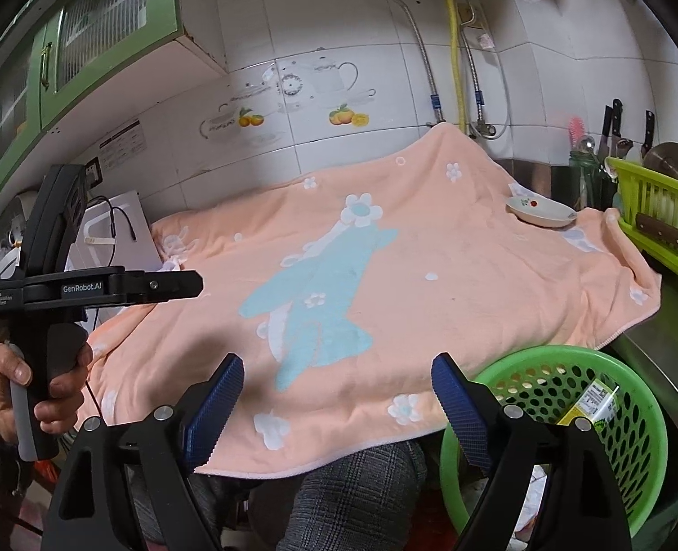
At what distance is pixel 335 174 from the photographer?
0.65m

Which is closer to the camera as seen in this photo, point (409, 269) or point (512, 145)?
point (409, 269)

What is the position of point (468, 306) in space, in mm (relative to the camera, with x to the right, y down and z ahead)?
(155, 36, 306)

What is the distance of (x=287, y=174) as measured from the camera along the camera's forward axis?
0.66 metres

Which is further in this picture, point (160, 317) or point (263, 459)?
point (160, 317)

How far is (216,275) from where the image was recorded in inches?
21.40

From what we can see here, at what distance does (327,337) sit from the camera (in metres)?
0.31

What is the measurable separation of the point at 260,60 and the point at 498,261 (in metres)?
0.70

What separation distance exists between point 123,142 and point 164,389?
71.9 centimetres

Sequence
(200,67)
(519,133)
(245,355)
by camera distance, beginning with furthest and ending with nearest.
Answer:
(519,133) > (200,67) > (245,355)

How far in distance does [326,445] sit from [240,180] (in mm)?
638

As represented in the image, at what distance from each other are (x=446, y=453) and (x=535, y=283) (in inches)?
9.84

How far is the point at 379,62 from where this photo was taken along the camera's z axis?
21.78 inches

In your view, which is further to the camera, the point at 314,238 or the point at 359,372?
the point at 314,238

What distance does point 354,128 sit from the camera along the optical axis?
24.80 inches

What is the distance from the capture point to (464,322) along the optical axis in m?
0.28

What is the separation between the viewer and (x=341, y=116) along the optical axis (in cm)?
61.4

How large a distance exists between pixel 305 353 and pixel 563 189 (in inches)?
29.37

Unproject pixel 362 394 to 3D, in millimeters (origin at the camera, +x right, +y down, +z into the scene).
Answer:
(23, 115, 250)

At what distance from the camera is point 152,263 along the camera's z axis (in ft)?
1.94

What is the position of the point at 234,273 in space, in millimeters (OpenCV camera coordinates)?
(-212, -4, 536)

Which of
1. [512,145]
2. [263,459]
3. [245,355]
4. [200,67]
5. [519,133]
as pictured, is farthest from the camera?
[512,145]

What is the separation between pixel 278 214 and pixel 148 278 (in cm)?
54.9
